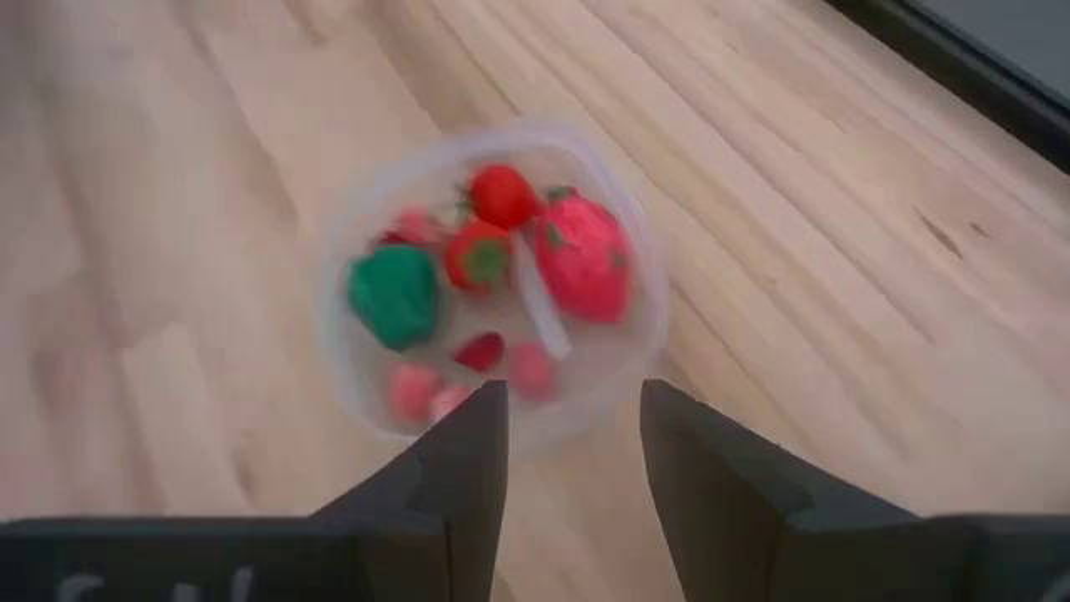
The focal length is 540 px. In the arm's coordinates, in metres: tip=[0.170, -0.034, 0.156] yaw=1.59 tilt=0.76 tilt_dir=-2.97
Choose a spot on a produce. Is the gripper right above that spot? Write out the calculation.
Produce: at (478, 255)
Where the gripper would land: (603, 474)
Offset right in the image ≈ -0.060 m
Offset up in the image ≈ 0.108 m
Image right, in the arm's axes = (cos(yaw), sin(yaw)) = (cos(1.59), sin(1.59)) = (-0.019, 1.000)
Image up, in the arm's axes = (-sin(yaw), cos(yaw)) = (-1.000, -0.019)
Move = offset right × image right + offset up × image up = -0.060 × (-0.019, 1.000) + 0.108 × (-1.000, -0.019) = (-0.107, -0.062) m
New position = tip + move = (0.170, -0.034) + (-0.107, -0.062) = (0.063, -0.096) m
Distance to move = √((-0.107)² + (-0.062)²) = 0.124 m
Lined up (within 0.02 m)? 0.124 ≥ 0.02, so no
